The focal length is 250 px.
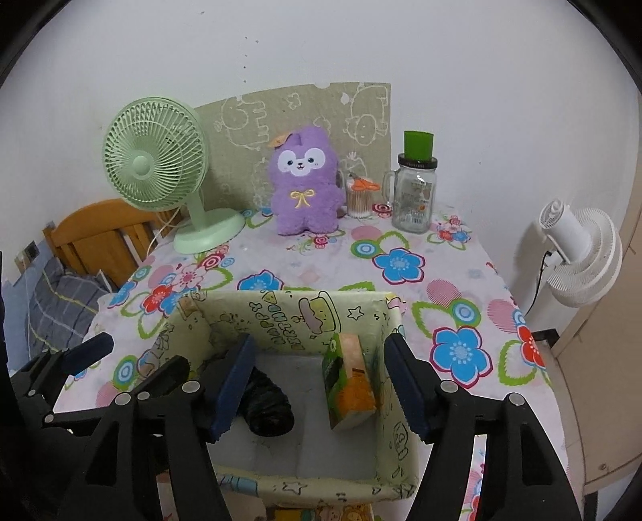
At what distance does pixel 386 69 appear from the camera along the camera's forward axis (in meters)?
0.356

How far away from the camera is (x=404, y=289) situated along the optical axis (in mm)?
329

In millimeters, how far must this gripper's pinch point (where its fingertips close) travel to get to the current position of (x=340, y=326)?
84

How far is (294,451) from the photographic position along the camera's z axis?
17.6cm

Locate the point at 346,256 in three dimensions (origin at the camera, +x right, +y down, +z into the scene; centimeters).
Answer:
(4.4, -3.0, 40.0)

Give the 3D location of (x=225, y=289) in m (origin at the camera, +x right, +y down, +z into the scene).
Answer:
(-0.145, 0.023, 0.364)

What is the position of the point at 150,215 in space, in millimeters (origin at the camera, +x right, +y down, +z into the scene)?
(-478, -169, 569)

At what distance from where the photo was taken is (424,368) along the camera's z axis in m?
0.084

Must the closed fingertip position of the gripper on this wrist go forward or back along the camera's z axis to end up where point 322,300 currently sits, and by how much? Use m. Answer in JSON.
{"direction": "forward", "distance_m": 0.070}

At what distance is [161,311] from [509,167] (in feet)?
2.648

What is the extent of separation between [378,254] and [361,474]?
32.0 centimetres

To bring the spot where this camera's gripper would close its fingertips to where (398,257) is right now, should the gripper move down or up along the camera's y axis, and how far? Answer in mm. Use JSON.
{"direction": "up", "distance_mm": 63}

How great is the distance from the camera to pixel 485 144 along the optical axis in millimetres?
421

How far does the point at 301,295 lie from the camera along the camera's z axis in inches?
7.89

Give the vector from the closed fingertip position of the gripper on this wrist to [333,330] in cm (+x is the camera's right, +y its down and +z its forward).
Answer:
(1.2, 1.3, 8.5)

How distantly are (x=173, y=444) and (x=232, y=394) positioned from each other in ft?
0.115

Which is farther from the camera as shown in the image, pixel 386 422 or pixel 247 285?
pixel 247 285

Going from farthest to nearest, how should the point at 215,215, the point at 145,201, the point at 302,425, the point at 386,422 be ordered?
1. the point at 215,215
2. the point at 145,201
3. the point at 302,425
4. the point at 386,422

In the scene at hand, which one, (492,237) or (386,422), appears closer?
(386,422)

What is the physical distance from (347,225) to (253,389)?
0.361 meters

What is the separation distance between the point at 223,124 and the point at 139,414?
1.876 feet

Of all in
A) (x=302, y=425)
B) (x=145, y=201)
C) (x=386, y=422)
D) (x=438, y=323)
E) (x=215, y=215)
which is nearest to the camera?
(x=386, y=422)

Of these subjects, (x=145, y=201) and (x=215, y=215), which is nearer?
(x=145, y=201)

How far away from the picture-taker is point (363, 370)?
0.180 m

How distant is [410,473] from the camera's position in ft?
0.292

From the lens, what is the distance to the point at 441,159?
0.468 meters

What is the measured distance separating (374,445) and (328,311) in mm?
128
